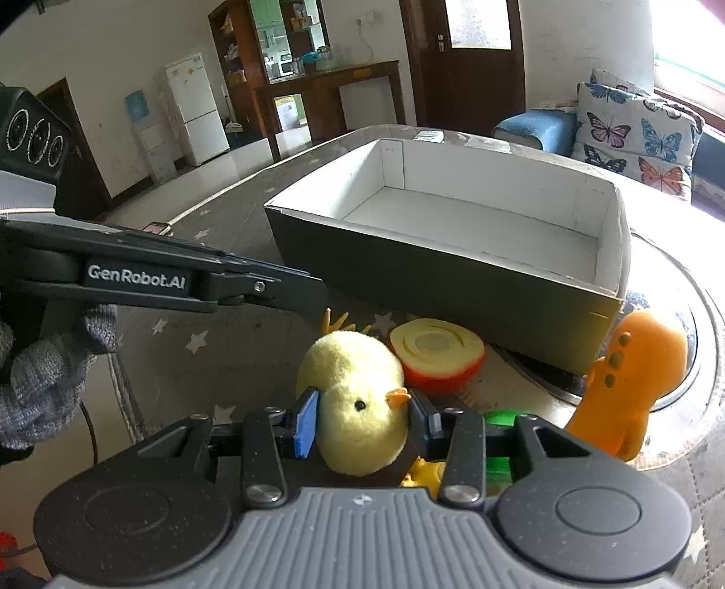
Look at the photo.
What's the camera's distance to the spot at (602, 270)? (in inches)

approx. 8.7 in

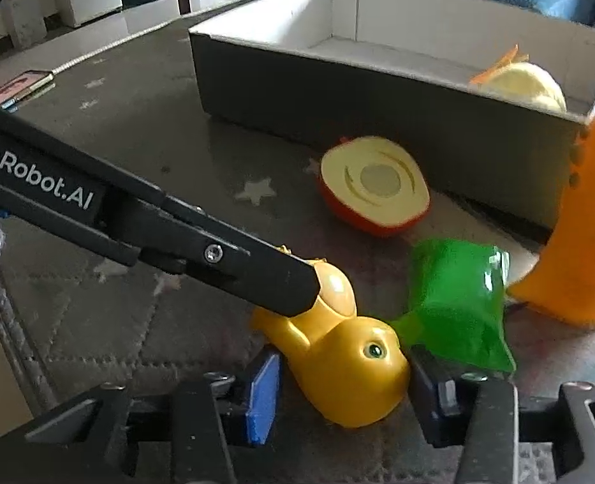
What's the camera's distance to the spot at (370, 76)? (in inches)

approx. 9.8 in

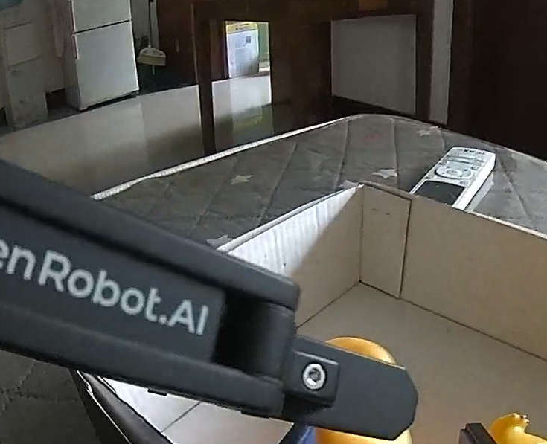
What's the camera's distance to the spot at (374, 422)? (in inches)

approx. 4.7 in

